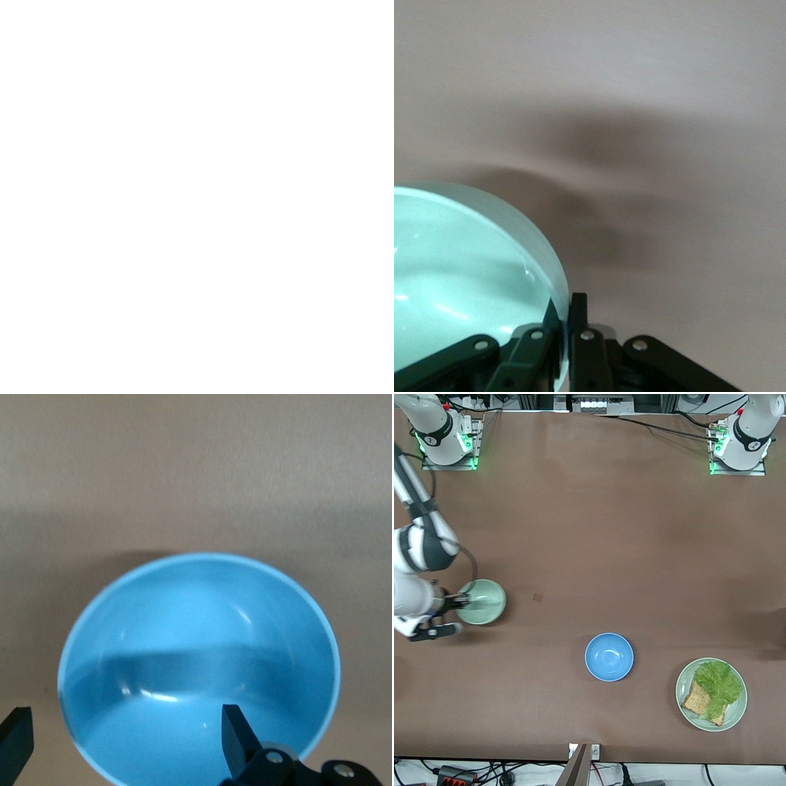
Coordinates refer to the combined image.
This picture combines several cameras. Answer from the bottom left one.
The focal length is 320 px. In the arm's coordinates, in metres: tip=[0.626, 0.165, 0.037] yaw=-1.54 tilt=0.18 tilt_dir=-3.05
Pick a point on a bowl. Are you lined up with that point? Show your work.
Bowl: pixel (200, 654)
Going straight down, the gripper lands at: (131, 674)
Error right in the image ~ 0.043 m
Error up in the image ~ 0.013 m
Image right, in the arm's axes = (cos(yaw), sin(yaw)) = (cos(-1.54), sin(-1.54)) = (0.031, -1.000)
Image up, in the arm's axes = (-sin(yaw), cos(yaw)) = (1.000, 0.031)
Move = error right * image right + error up * image up = 0.043 * (0.031, -1.000) + 0.013 * (1.000, 0.031) = (0.014, -0.043) m
Target = tip + move = (0.626, 0.165) + (0.014, -0.043) = (0.640, 0.122) m
Distance to move = sqrt(0.014**2 + (-0.043)**2) = 0.045 m
Lined up (within 0.02 m)? 0.045 >= 0.02, so no
